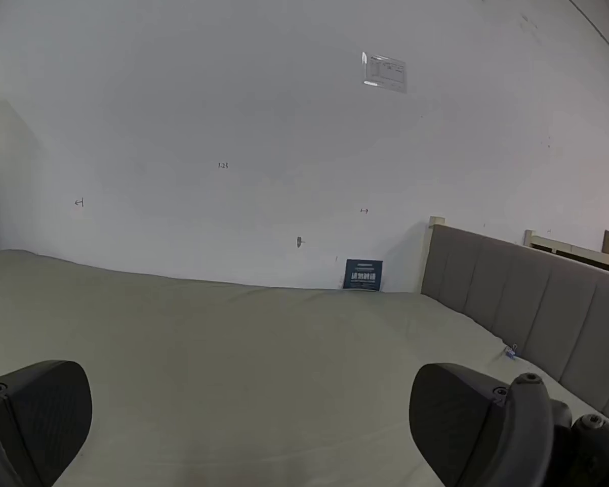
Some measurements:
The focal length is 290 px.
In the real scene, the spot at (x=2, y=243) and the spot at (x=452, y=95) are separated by 240.2cm, point to point.
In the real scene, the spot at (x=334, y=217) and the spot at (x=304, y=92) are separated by 53.0cm, point to point.
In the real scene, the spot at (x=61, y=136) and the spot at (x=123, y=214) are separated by 49.1cm, point to point.
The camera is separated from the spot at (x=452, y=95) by 120.2cm.
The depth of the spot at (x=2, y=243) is 88.8cm.
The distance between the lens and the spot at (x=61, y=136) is 88.6cm.
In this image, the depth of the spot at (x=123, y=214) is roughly 101.7cm.
